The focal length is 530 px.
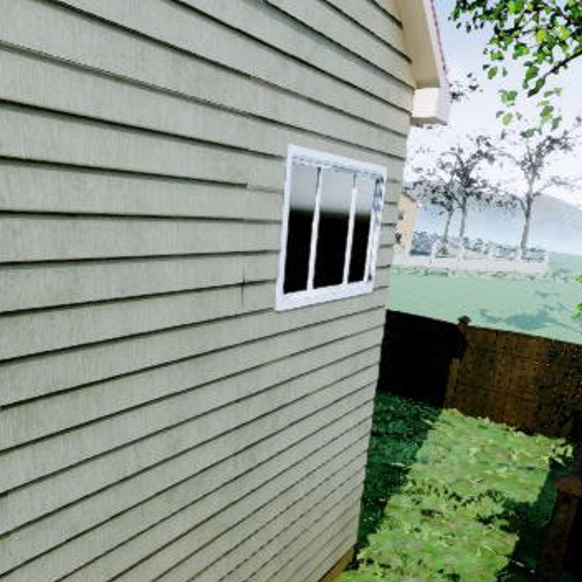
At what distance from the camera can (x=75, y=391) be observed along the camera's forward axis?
307cm

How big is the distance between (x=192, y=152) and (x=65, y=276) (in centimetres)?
125

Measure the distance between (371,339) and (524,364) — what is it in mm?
8202

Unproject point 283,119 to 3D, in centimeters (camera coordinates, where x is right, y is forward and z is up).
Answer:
(-7, 443, 133)

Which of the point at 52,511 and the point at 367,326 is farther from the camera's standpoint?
the point at 367,326

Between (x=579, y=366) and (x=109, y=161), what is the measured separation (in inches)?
491

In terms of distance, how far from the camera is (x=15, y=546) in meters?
2.83

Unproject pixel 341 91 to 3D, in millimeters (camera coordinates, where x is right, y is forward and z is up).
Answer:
(447, 5135, 1778)

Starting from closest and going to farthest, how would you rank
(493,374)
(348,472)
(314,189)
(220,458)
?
1. (220,458)
2. (314,189)
3. (348,472)
4. (493,374)

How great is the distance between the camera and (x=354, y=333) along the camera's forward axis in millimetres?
6166

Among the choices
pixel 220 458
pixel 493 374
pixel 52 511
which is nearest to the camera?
pixel 52 511

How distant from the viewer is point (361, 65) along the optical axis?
5374mm

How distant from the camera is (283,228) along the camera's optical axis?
4648 mm

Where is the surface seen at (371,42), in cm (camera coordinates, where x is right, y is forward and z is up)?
(75, 545, 233)

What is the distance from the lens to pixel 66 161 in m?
2.87

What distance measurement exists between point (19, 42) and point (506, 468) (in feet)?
35.6

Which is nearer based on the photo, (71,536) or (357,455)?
(71,536)

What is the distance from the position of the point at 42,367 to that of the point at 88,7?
190 centimetres

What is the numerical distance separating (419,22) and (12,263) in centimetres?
488

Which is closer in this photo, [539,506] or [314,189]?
[314,189]

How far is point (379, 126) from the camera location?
591cm

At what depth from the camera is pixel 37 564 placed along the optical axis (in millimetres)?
2964

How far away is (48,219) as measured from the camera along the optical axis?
2.82 metres
